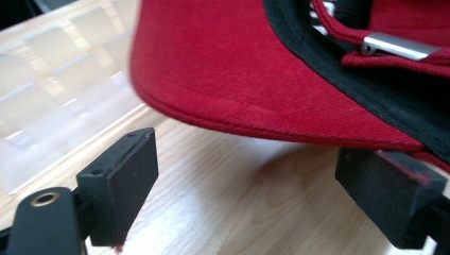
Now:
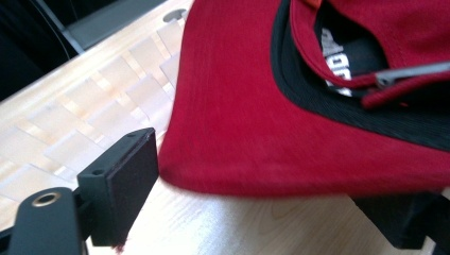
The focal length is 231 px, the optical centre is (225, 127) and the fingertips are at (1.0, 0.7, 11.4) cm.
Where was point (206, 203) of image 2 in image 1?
[191, 185]
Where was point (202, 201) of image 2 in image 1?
[186, 182]
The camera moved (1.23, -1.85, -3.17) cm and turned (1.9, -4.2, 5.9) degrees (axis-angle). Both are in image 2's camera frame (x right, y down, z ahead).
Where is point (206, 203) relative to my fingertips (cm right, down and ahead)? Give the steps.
Match in image 1: (191, 185)
Lens distortion: small
With the camera's turn undone = (191, 185) rotated by (-1.9, 4.2, -5.9) degrees = (214, 195)
Disparity in x = 214 − 206 = 8 px, too small to triangulate
Depth ≈ 24.1 cm
Right of the camera = (x − centre x) × depth / focal length = (206 − 225) × 24.1 / 231 = -2.0 cm
Down from the camera = (y − centre y) × depth / focal length = (203 − 127) × 24.1 / 231 = 7.9 cm
From the fingertips = (right, down, depth) − fingertips = (-2.0, 7.9, 24.1) − (1.0, 0.7, 11.4) = (-3.0, 7.2, 12.7) cm
Between the fingers? no
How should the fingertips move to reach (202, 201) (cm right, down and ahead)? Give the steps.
Match in image 1: (186, 182)
Lens distortion: small
With the camera's turn undone = (186, 182) rotated by (-1.9, 4.2, -5.9) degrees = (209, 192)
Disparity in y = 192 − 201 = -9 px, too small to triangulate
Depth ≈ 24.1 cm
Right of the camera = (x − centre x) × depth / focal length = (202 − 225) × 24.1 / 231 = -2.4 cm
Down from the camera = (y − centre y) × depth / focal length = (201 − 127) × 24.1 / 231 = 7.7 cm
From the fingertips = (right, down, depth) − fingertips = (-2.4, 7.7, 24.1) − (1.0, 0.7, 11.4) = (-3.4, 7.0, 12.7) cm
Between the fingers? no
